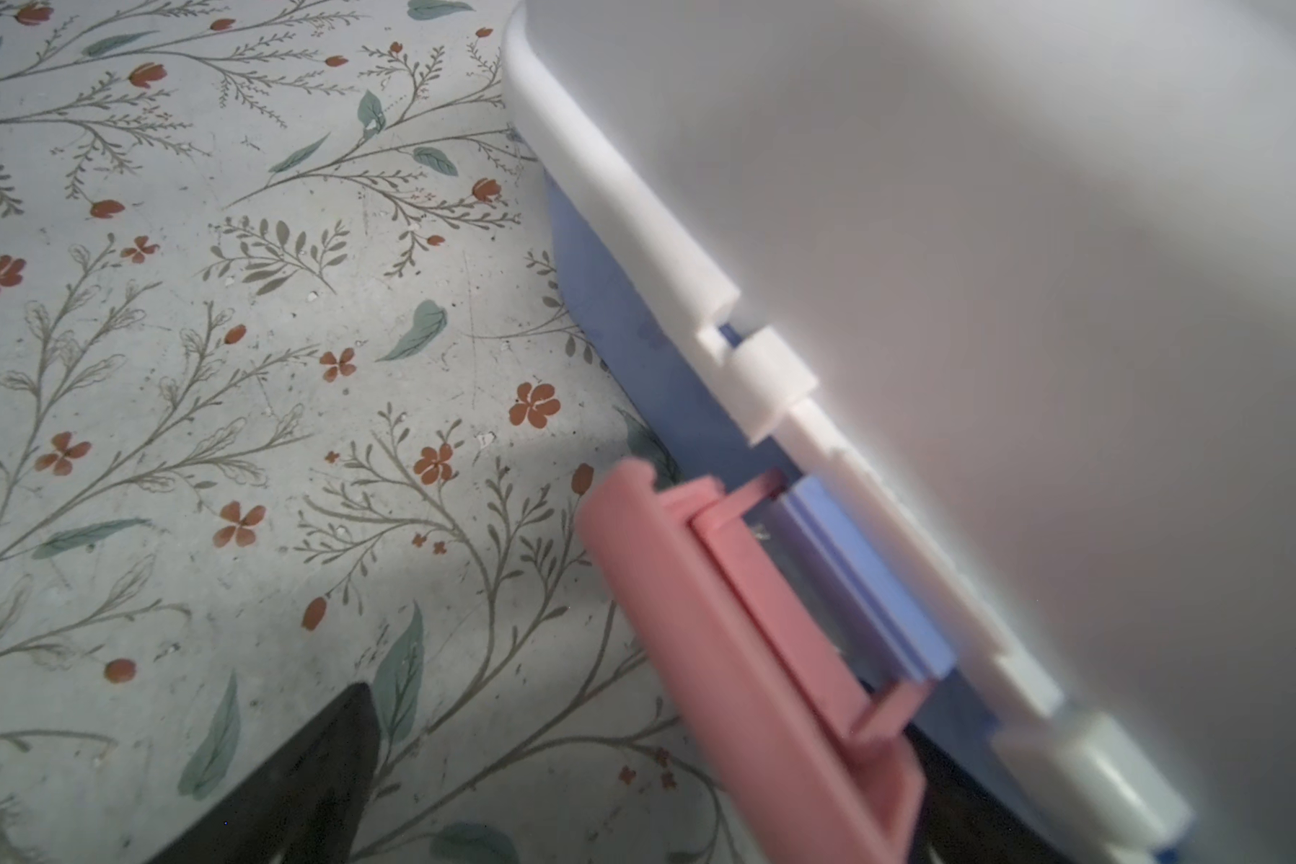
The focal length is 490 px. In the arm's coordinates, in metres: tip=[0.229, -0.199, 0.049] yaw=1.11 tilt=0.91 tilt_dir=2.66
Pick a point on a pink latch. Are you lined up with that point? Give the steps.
Pink latch: at (827, 743)
Where the gripper would land if lowered vertically: (595, 704)
Error right in the picture ≈ 0.025 m
Error up in the picture ≈ -0.001 m
Picture right, in the arm's axes = (cos(yaw), sin(yaw)) = (cos(1.11), sin(1.11)) = (0.445, 0.896)
Picture up, in the arm's axes = (-sin(yaw), cos(yaw)) = (-0.896, 0.445)
Move = error right × picture right + error up × picture up = 0.025 × (0.445, 0.896) + (-0.001) × (-0.896, 0.445) = (0.012, 0.022) m
Goal = tip + move = (0.229, -0.199) + (0.012, 0.022) = (0.241, -0.177) m
Length of the move = √(0.012² + 0.022²) = 0.025 m
Lined up (within 0.02 m)? 0.025 ≥ 0.02, so no
